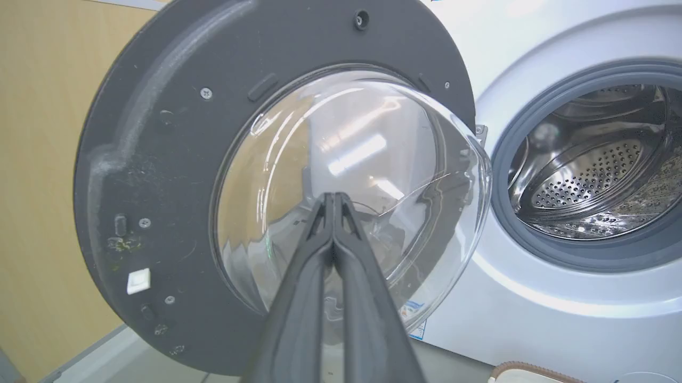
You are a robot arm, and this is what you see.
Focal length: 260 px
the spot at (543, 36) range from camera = 344 mm
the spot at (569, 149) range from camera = 665 mm
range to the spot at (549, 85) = 372 mm
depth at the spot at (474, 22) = 369 mm
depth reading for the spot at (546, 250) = 449 mm
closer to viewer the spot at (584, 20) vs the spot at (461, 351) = The spot at (584, 20)
